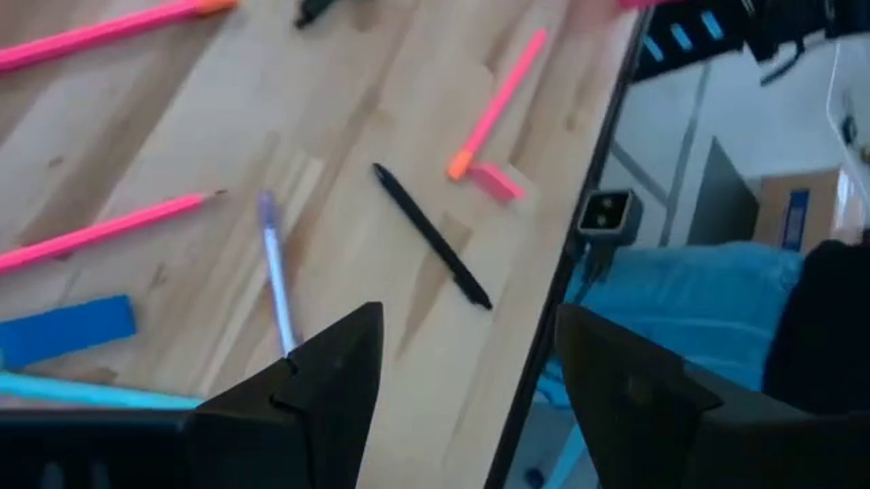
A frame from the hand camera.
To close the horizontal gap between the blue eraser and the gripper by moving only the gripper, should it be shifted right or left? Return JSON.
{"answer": "left"}
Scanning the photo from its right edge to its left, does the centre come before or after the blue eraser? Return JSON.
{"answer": "before"}
